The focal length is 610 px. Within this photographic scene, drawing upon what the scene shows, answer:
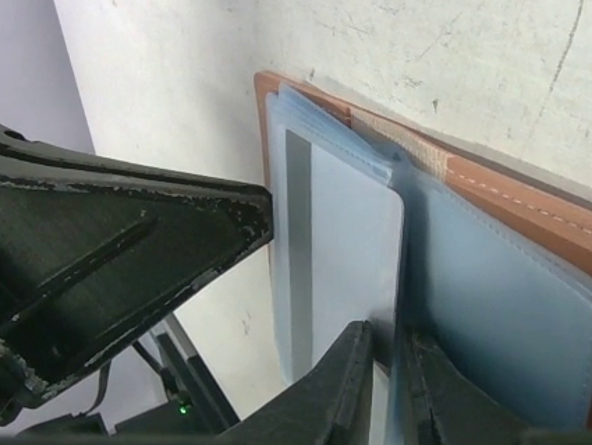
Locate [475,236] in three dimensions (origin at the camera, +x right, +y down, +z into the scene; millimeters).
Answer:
(35, 3, 115)

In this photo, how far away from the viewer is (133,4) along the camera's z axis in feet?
1.075

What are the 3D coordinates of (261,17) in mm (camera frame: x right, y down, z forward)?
(-10, -62, 191)

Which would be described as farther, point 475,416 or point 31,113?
point 31,113

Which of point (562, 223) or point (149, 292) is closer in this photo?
point (562, 223)

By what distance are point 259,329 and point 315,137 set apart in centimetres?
16.3

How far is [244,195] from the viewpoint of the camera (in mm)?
185

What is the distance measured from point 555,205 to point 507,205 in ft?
0.037

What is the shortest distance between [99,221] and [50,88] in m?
0.498

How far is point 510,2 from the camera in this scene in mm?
99

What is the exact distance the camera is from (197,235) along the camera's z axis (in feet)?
0.609

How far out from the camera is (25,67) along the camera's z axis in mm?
614

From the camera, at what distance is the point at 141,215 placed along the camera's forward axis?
7.18 inches

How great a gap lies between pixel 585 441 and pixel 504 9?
0.087 metres

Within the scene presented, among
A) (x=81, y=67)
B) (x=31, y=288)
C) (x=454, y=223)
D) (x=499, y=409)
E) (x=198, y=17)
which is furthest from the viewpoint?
(x=81, y=67)

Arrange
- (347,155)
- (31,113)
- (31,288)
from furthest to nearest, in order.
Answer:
(31,113) > (31,288) > (347,155)

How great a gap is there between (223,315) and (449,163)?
0.254 metres

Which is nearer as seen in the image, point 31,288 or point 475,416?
point 475,416

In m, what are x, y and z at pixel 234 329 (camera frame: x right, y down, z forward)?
(-0.032, 0.059, 0.341)

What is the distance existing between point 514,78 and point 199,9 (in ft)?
0.535

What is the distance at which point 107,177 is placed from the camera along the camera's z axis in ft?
0.592

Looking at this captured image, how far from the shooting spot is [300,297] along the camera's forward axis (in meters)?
0.183

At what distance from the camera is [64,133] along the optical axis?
0.650 metres
